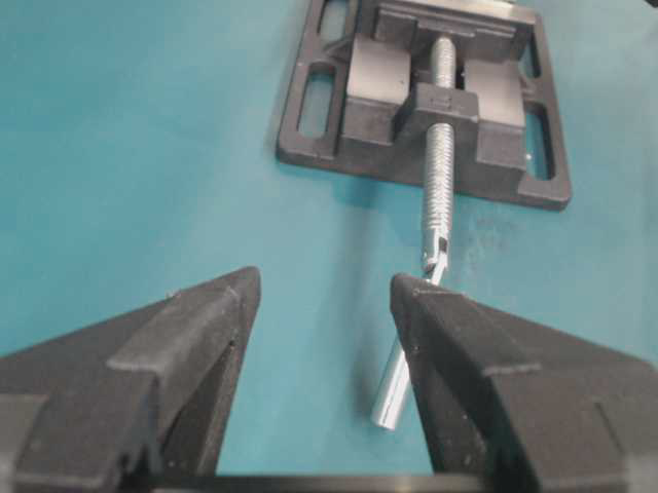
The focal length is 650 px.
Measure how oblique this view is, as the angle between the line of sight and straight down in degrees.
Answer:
37°
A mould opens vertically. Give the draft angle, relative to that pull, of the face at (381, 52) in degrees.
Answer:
89°
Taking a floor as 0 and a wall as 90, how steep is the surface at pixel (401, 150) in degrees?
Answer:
84°
